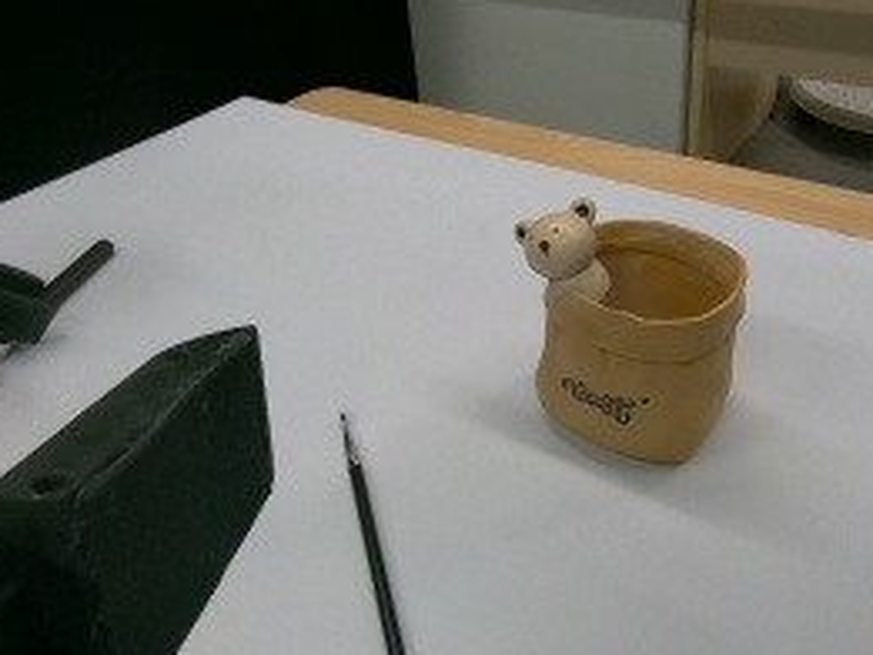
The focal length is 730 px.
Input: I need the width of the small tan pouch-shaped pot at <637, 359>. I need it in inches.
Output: About 2.8 inches
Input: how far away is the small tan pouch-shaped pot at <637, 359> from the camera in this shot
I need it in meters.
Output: About 0.269 meters
